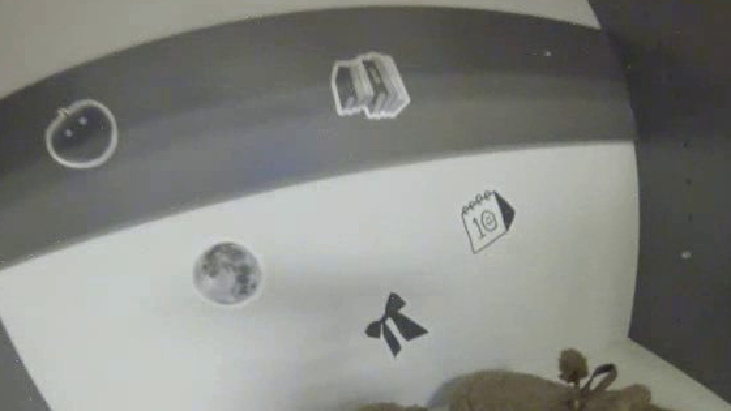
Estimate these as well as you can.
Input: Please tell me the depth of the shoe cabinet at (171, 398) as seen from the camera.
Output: The shoe cabinet at (171, 398) sits about 22.5cm away.
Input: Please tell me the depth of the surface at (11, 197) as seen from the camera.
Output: The surface at (11, 197) sits about 18.3cm away.
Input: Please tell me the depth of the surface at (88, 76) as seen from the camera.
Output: The surface at (88, 76) sits about 19.4cm away.
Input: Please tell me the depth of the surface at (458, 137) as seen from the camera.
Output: The surface at (458, 137) sits about 26.5cm away.
